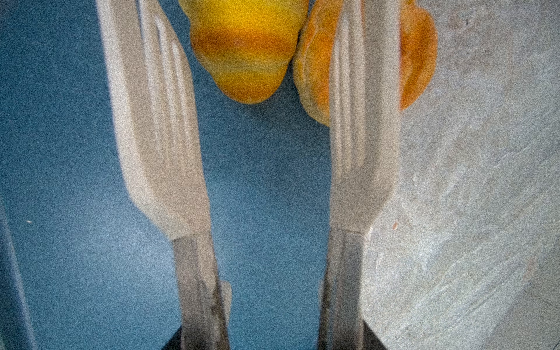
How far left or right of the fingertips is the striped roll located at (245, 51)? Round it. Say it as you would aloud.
left: one centimetre
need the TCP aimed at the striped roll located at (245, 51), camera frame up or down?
up
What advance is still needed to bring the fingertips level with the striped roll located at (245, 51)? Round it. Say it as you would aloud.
six centimetres
